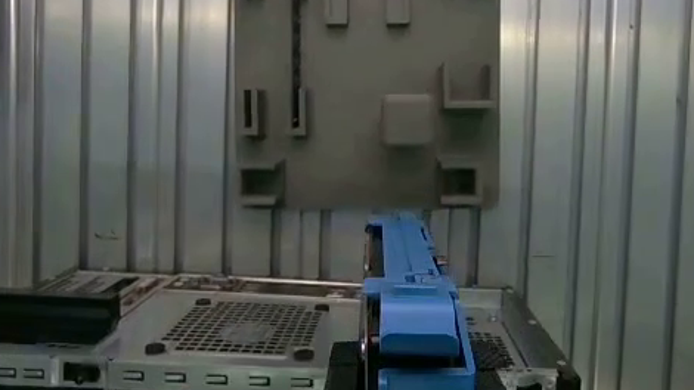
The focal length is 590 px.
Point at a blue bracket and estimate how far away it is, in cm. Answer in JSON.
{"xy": [427, 365], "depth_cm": 13.0}
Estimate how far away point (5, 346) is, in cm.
31.4
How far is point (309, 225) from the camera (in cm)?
47.2
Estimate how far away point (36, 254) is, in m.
0.482
